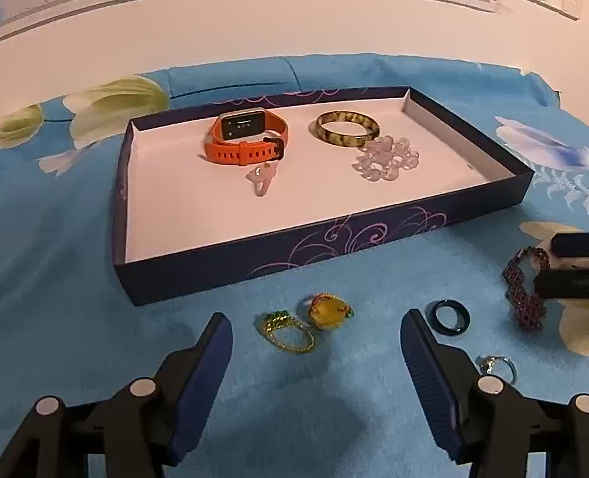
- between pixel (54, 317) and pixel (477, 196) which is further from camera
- pixel (477, 196)
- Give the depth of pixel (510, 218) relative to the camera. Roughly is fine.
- 23cm
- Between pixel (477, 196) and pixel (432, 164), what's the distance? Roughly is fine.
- 8cm
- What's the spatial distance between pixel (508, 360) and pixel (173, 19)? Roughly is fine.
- 42cm
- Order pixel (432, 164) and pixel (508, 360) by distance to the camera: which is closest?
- pixel (508, 360)
